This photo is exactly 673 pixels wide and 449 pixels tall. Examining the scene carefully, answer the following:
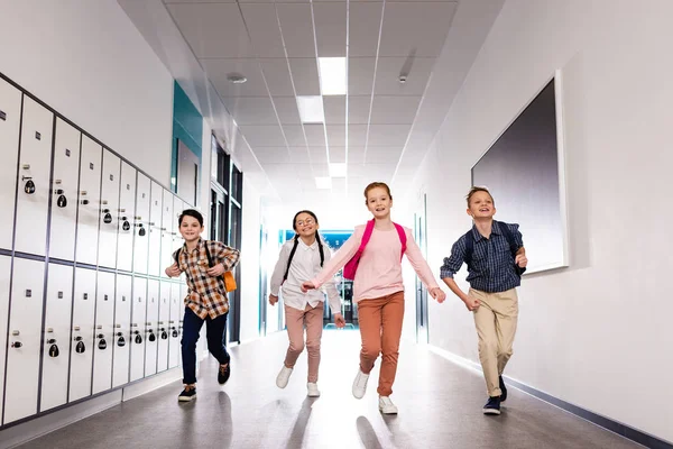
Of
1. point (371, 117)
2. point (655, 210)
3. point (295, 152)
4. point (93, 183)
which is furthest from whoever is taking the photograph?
point (295, 152)

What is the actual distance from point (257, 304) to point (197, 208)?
6618 mm

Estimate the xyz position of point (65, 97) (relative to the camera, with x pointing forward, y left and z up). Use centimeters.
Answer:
(384, 162, 76)

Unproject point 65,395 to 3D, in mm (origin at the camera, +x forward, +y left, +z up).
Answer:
(3279, 1383, -873)

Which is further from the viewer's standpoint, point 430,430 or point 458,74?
point 458,74

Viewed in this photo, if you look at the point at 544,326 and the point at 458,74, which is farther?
the point at 458,74

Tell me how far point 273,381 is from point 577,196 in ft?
9.33

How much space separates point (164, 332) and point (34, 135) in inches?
101

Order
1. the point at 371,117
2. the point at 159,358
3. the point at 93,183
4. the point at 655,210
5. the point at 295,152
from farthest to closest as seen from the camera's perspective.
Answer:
the point at 295,152, the point at 371,117, the point at 159,358, the point at 93,183, the point at 655,210

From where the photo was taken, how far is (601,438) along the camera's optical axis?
2.87 metres

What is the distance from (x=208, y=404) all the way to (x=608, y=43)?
9.66 feet

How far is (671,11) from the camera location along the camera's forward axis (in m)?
2.52

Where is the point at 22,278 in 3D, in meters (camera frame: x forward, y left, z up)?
(2.85, 1.39, -0.24)

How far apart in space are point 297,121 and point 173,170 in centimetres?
239

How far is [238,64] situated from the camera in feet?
20.6

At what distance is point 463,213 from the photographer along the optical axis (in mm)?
6902

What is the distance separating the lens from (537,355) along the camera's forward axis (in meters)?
4.28

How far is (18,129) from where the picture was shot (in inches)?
109

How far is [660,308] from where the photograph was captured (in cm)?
260

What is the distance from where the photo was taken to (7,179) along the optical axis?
2.68m

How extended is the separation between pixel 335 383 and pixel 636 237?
2.71 meters

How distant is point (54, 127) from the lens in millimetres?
3156

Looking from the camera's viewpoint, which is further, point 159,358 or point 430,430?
point 159,358
